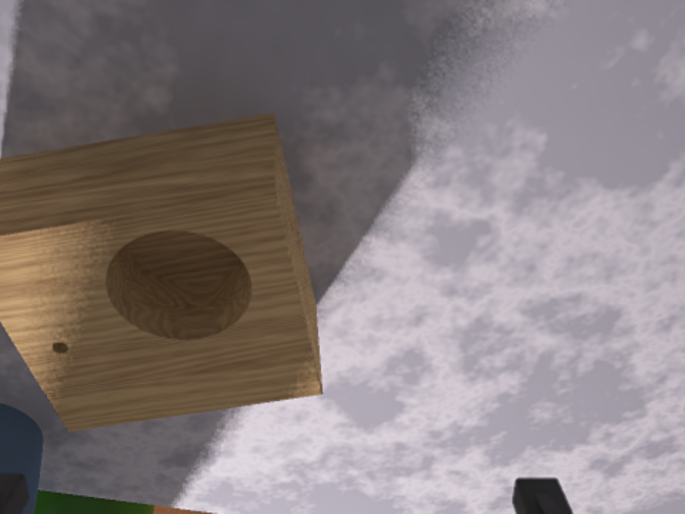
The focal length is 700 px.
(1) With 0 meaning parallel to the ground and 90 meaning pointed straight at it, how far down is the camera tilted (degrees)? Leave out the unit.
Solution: 51
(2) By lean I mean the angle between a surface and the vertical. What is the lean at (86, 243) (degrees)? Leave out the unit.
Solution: 90
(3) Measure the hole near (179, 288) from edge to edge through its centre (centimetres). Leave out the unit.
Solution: 4.7
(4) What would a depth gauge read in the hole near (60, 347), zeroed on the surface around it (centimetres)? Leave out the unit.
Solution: 0.4
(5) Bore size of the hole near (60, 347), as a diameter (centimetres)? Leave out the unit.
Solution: 0.5
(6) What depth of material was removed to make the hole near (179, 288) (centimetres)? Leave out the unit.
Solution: 3.0
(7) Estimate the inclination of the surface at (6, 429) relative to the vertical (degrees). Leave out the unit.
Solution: 8
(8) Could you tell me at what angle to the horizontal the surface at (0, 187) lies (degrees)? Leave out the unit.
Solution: 90
